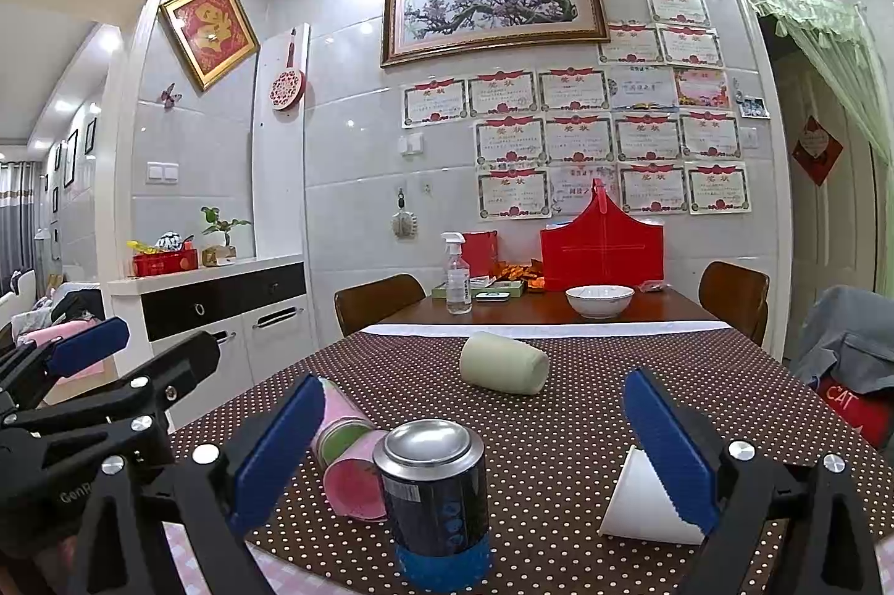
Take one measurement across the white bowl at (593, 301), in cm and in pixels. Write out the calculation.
Actual span ≈ 14.7 cm
Edge pixels: (568, 301), (630, 301)
Span in the image = 630 - 568 = 62 px
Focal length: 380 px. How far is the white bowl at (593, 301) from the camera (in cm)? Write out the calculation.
Distance from the camera = focal length * actual span / span in the image = 380 * 14.7 / 62 = 90.1 cm
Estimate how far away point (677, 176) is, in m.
1.285
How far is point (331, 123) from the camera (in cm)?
159.1
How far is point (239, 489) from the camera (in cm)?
6.0
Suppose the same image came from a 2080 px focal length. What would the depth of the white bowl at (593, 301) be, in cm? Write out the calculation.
Distance from the camera = focal length * actual span / span in the image = 2080 * 14.7 / 62 = 493.2 cm
